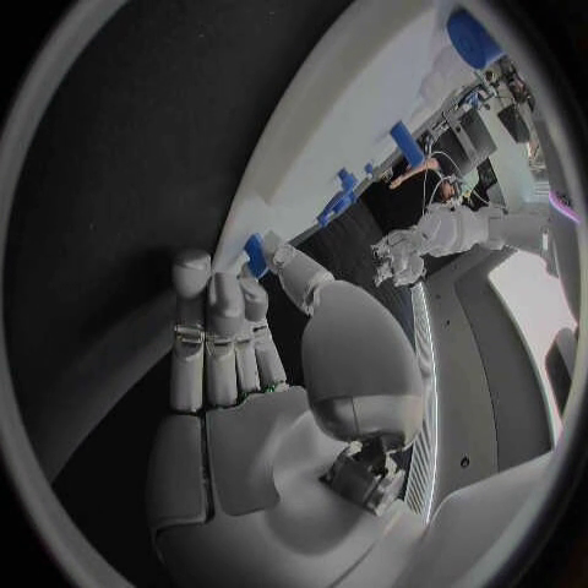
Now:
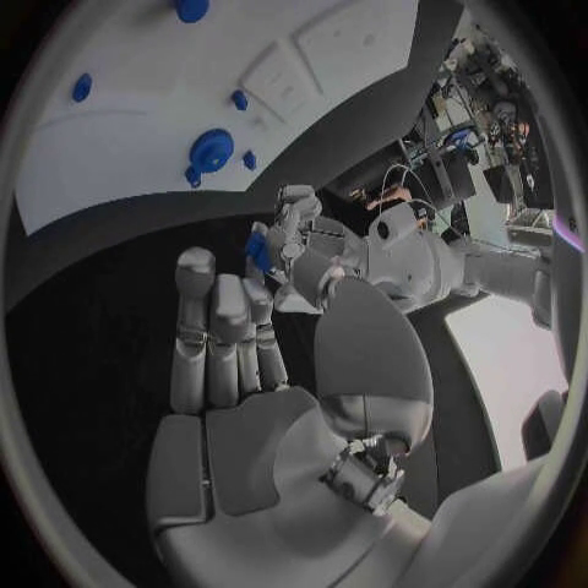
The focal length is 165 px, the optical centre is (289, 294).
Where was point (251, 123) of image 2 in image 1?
[361, 176]
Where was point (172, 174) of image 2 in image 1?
[309, 223]
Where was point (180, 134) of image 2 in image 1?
[331, 197]
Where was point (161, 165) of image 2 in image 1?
[309, 220]
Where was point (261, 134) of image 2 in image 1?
[361, 179]
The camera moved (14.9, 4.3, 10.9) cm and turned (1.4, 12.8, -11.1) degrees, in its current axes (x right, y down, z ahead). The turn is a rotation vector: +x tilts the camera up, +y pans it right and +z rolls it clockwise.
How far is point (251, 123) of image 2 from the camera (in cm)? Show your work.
Match in image 1: (361, 176)
Lens distortion: too large to triangulate
Estimated depth ≈ 17.2 cm
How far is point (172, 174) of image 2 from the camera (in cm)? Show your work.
Match in image 1: (309, 223)
Lens distortion: too large to triangulate
Estimated depth ≈ 16.8 cm
